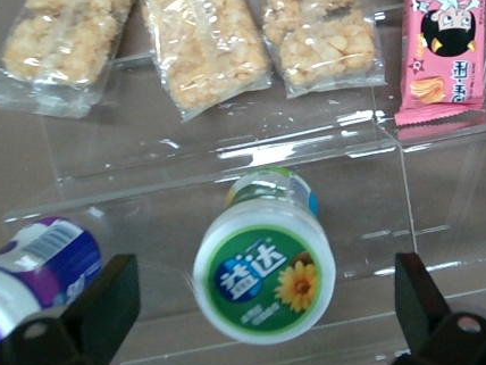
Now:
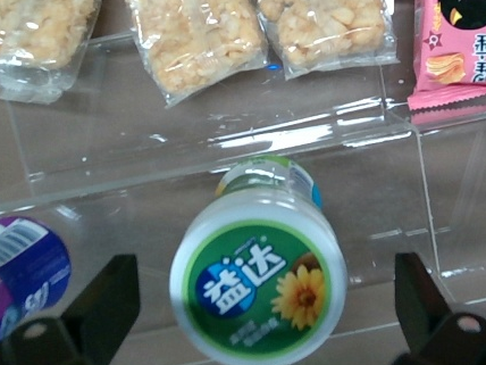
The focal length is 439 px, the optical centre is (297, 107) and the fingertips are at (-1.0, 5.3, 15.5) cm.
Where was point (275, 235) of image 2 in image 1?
[278, 237]
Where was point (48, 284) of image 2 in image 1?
[84, 276]
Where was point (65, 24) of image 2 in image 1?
[93, 48]
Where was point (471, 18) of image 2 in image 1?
[450, 47]
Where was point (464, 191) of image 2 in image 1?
[447, 196]
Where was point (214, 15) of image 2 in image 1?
[224, 41]
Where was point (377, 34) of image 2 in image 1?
[368, 59]
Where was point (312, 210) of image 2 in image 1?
[308, 217]
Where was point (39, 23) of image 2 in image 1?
[71, 47]
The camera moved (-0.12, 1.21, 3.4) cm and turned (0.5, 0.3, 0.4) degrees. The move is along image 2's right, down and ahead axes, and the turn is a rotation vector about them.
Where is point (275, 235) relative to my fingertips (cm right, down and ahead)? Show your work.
Same point in image 1: (278, 237)
Lens distortion: small
With the camera's turn undone = (278, 237) rotated by (-0.5, -0.3, -0.4) degrees = (277, 241)
Disparity in y = 241 − 235 = 6 px, too small to triangulate
Depth by eye ≈ 13.2 cm
Right of the camera = (x − centre x) × depth ÷ focal length = (275 − 297) × 13.2 ÷ 439 = -0.7 cm
Down from the camera = (y − centre y) × depth ÷ focal length = (235 − 107) × 13.2 ÷ 439 = 3.8 cm
From the fingertips = (right, down, depth) − fingertips = (-0.7, 3.8, 13.2) − (-1.0, 5.3, 15.5) = (0.3, -1.5, -2.3) cm
Between the fingers? maybe
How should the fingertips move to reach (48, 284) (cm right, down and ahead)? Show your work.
Same point in image 1: (84, 276)
Lens distortion: small
With the camera's turn undone = (84, 276) rotated by (-0.5, -0.3, -0.4) degrees = (82, 282)
Disparity in x = 82 − 48 = 34 px
Pixels from centre = 82 − 297 = -215 px
Depth = (focal length × move right − pixels from centre × move ahead) ÷ disparity = (439 × (-0.12) − (-215) × 3.4) ÷ 34 = (-52.68 − (-731)) ÷ 34 = 678.32 ÷ 34 = 20.0 cm
Right of the camera ≈ -11.6 cm
Down from the camera ≈ 8.1 cm
From the fingertips = (right, down, depth) − fingertips = (-11.6, 8.1, 20.0) − (-1.0, 5.3, 15.5) = (-10.6, 2.8, 4.5) cm
Between the fingers? no
